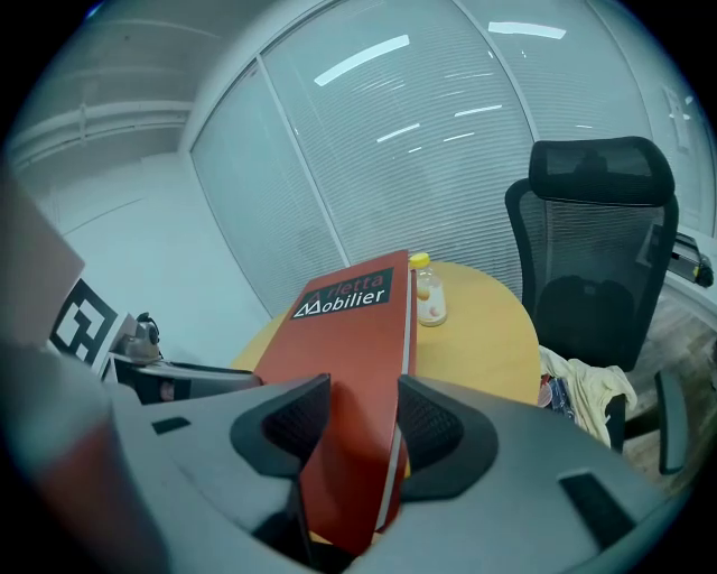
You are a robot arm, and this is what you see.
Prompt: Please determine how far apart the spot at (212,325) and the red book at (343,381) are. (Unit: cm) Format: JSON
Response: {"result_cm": 167.9}

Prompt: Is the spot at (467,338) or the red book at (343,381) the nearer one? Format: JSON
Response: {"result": "red book at (343,381)"}

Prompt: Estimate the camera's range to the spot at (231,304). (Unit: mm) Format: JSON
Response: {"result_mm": 1342}

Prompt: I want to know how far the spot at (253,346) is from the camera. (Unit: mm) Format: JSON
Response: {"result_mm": 631}

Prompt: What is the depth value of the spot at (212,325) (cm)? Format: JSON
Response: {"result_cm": 118.5}

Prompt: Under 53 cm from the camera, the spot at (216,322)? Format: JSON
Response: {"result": false}

